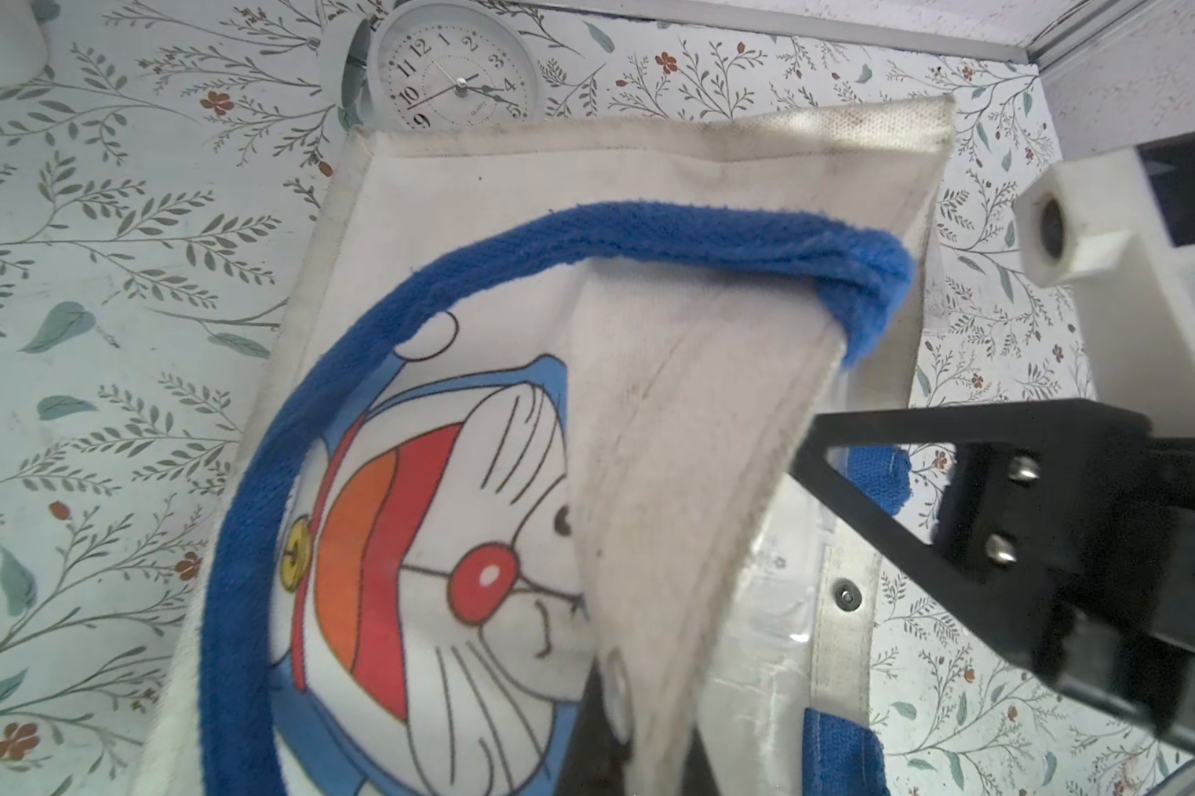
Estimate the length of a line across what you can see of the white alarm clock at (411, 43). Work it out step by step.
True span ≈ 11.4 cm
Endpoints: (319, 46), (520, 41)
Apparent span = √((520 - 319)² + (46 - 41)²) = 201 px
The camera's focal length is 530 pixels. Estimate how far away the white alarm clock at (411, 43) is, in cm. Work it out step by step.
Depth = focal length × true span / apparent span = 530 × 11.4 / 201 = 30.1 cm
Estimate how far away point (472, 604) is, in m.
0.134
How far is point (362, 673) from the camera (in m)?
0.136
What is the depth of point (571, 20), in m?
0.400
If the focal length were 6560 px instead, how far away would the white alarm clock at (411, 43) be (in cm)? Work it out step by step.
Depth = focal length × true span / apparent span = 6560 × 11.4 / 201 = 372.1 cm
